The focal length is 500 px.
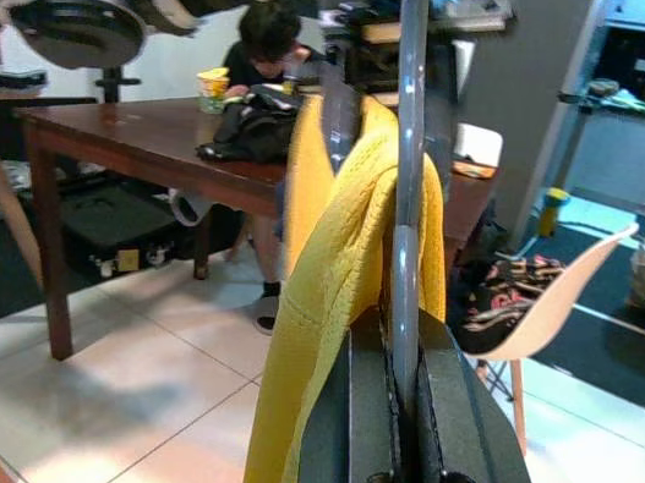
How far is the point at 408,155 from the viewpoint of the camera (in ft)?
0.30

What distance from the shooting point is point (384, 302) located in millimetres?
94

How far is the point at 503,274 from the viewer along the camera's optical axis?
37.44 inches

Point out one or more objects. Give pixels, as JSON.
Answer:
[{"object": "wooden table", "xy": [143, 132]}]

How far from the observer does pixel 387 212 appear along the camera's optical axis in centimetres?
9.5

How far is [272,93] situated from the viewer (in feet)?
3.44

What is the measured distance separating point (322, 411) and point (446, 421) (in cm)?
1.8

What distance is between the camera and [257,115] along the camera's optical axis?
1.00m

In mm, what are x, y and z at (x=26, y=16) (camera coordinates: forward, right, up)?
(311, -177, 135)

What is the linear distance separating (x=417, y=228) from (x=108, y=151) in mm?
1077

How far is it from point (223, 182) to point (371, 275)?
877mm

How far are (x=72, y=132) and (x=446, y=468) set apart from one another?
1.18m

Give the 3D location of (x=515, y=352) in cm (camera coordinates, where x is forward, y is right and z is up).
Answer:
(91.7, 36.7, -21.2)

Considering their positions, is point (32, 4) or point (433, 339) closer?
point (433, 339)

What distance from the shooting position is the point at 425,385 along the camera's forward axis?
7.6 cm

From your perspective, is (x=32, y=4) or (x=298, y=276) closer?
(x=298, y=276)

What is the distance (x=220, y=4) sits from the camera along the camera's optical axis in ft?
1.08

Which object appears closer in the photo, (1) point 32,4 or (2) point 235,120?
(1) point 32,4
